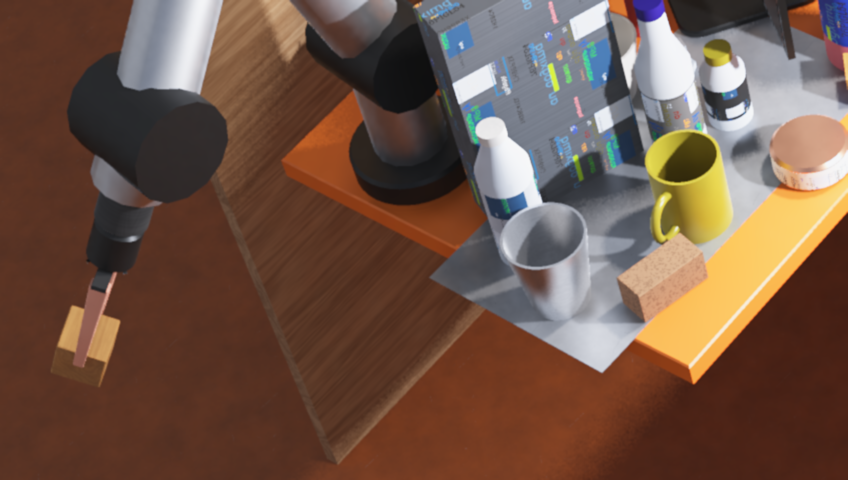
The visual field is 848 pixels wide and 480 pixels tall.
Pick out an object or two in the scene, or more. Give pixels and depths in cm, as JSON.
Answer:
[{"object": "box", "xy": [662, 277], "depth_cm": 284.3}, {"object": "cup", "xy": [550, 258], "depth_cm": 291.6}]

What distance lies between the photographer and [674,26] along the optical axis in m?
3.145

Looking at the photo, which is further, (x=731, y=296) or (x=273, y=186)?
(x=273, y=186)

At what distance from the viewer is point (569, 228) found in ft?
9.447

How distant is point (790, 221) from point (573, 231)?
0.233m

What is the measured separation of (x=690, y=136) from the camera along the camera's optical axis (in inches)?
114.35

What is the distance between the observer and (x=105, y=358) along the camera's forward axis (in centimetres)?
286.3

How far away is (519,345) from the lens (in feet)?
12.337

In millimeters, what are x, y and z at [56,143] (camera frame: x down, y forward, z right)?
(-148, 4239, -563)

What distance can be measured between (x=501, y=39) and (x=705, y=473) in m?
0.927

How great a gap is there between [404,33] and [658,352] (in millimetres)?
425

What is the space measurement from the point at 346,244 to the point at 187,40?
35.02 inches

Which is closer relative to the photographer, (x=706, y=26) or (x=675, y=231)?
(x=675, y=231)

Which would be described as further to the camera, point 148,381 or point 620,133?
point 148,381

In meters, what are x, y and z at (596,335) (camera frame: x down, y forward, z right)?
(0.099, 2.868, 0.179)

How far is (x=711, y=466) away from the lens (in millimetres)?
3553

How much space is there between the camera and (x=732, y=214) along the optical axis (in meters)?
2.933

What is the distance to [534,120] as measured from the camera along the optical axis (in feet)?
9.567
